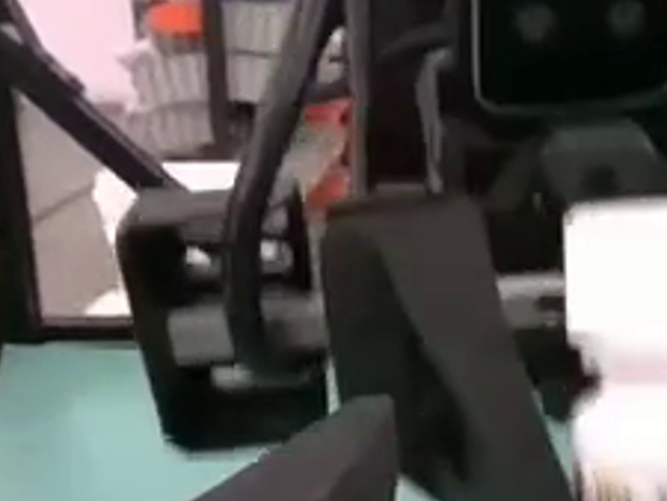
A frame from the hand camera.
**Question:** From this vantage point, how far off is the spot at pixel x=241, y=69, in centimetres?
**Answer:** 269.0 centimetres

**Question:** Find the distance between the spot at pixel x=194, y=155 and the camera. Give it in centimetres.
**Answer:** 270.9 centimetres

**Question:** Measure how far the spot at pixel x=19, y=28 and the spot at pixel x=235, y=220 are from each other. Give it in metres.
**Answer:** 0.506 metres

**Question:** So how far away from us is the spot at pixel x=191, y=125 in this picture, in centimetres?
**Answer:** 268.3 centimetres

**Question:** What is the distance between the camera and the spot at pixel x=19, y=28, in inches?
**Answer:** 25.0 inches

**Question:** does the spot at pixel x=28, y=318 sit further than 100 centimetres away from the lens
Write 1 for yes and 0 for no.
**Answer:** 0

